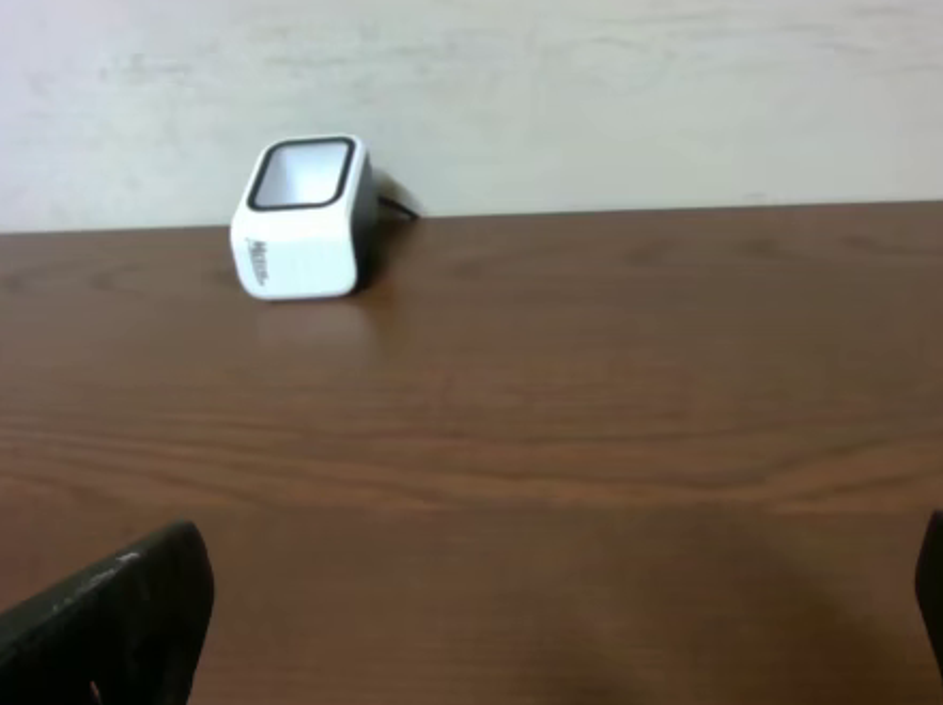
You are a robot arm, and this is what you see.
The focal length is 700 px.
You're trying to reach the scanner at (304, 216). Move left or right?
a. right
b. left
b.
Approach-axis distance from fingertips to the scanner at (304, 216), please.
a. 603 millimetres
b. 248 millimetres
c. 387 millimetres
c.
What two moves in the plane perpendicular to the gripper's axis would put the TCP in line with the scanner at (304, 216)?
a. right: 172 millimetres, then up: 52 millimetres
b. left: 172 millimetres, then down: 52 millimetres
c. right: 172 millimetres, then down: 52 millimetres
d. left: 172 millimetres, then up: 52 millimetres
b.
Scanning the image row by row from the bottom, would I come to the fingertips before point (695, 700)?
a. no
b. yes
a.
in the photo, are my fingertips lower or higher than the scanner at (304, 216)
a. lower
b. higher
a.
